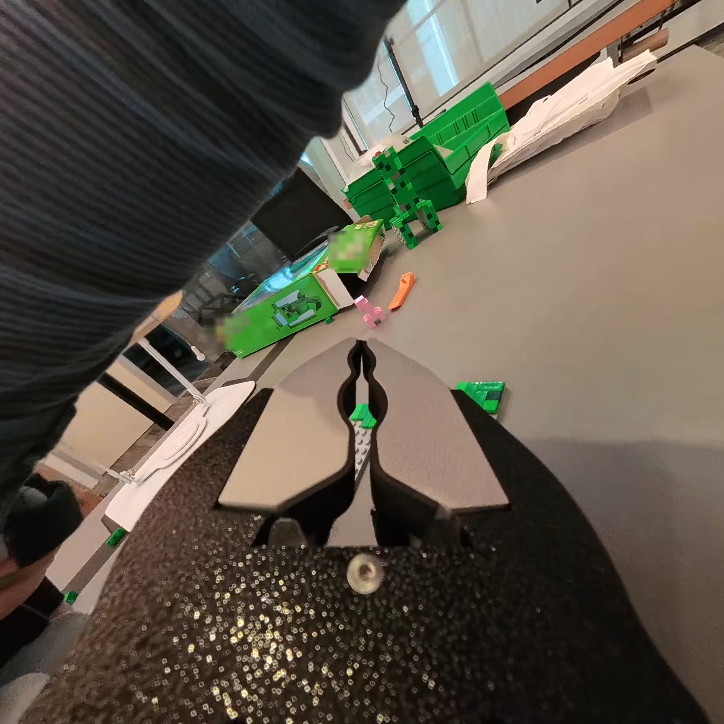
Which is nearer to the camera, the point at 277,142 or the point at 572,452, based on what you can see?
the point at 277,142

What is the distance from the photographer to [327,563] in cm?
5.1

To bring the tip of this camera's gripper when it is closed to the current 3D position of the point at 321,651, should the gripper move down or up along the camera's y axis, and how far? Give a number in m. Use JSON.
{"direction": "down", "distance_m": 0.049}

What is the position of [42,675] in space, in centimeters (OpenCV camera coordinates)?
(-15.1, 14.8, 14.3)

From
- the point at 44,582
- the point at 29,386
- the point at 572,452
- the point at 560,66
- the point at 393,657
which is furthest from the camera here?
the point at 560,66

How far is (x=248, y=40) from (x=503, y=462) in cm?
12.4

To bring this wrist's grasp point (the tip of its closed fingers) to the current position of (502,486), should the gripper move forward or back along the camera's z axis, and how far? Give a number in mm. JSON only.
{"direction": "back", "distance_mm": 76}

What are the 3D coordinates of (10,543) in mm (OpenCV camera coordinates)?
(-161, 83, 139)

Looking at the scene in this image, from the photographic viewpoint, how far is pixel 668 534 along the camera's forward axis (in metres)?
0.111

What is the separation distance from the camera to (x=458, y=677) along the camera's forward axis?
1.56 inches

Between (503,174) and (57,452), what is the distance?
12.793ft

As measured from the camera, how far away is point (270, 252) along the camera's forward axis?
382.5cm

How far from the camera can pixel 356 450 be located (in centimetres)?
23.0

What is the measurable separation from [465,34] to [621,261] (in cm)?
430.2

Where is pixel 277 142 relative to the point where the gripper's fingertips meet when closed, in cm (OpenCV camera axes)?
(-2.9, -6.5, -4.2)

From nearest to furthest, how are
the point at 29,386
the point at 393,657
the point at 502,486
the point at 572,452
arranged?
the point at 393,657
the point at 502,486
the point at 29,386
the point at 572,452

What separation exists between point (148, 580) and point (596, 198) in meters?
0.428

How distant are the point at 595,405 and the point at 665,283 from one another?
103mm

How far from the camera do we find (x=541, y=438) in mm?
162

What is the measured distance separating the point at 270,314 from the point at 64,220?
445 mm

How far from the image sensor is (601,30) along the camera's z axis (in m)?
0.531

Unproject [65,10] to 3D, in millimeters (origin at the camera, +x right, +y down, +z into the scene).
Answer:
(-64, -76, 65)

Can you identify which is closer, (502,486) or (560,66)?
(502,486)

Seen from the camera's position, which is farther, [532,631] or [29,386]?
[29,386]

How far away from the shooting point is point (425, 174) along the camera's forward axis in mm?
549

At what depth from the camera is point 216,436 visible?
79 mm

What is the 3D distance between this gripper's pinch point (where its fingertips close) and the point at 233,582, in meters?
0.107
